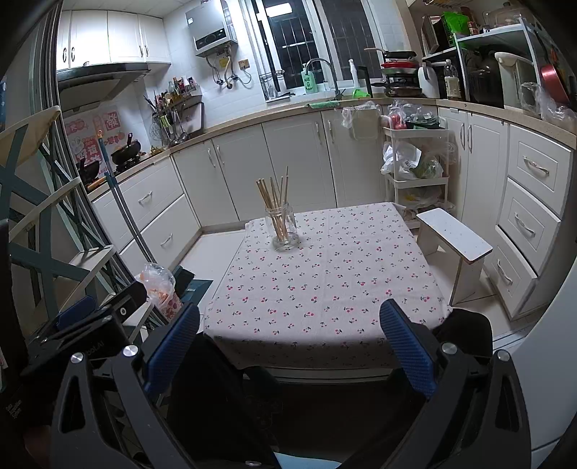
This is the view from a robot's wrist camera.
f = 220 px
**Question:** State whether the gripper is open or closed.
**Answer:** The gripper is open.

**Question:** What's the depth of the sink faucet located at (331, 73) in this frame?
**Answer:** 140.4 cm

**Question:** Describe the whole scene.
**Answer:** This is a kitchen with pale cabinets and drawers running around the walls beneath a countertop, and barred windows above the sink. A table covered with a white cloth with a small red print stands in the middle, holding a glass jar of thin sticks. Black gripper parts with blue pads are visible in the foreground.

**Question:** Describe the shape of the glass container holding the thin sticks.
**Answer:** It is a roughly cylindrical, upright jar with an open top.

